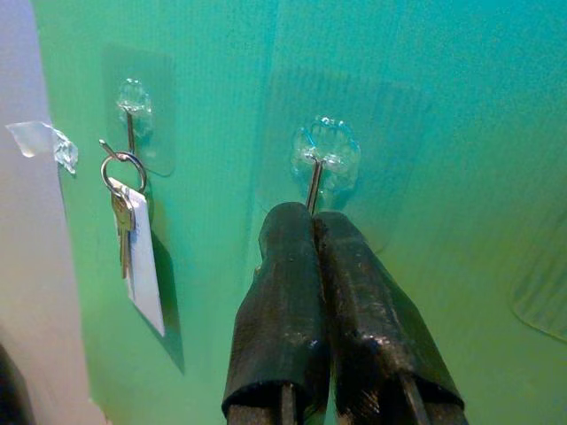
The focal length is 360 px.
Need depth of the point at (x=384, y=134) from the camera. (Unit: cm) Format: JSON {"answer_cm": 10.7}
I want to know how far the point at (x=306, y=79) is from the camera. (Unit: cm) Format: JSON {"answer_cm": 11.7}
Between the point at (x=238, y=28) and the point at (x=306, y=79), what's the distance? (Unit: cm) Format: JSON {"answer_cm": 3.3}
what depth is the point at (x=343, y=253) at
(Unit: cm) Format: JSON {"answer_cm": 7.6}
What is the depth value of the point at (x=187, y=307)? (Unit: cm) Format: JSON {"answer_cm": 19.6}
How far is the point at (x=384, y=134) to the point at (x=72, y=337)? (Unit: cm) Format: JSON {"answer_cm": 36.0}
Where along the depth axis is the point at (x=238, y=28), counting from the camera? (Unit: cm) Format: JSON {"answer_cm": 12.6}
